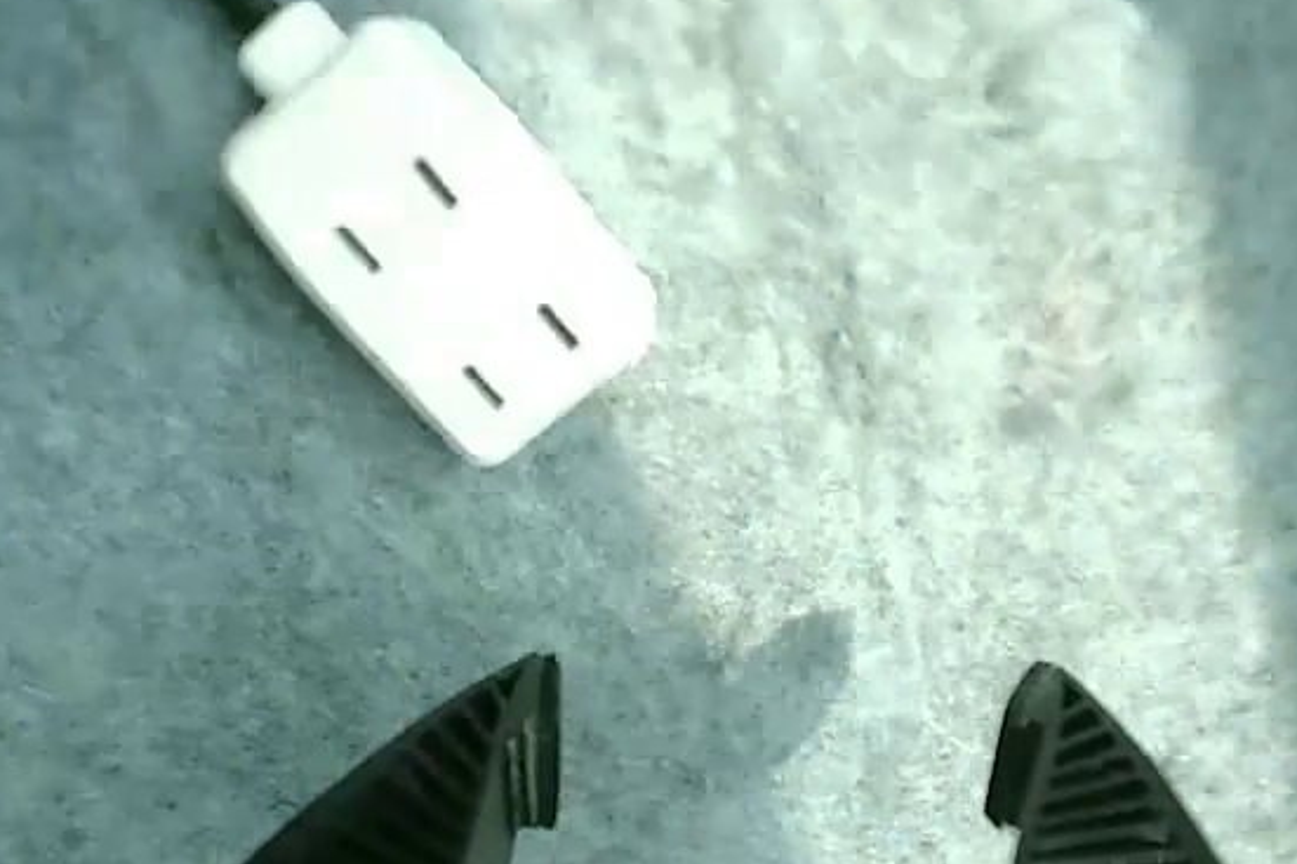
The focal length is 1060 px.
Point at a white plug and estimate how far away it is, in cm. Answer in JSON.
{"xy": [387, 175], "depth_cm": 12.1}
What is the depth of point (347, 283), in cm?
12.5
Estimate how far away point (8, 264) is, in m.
0.147
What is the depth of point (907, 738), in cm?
17.8
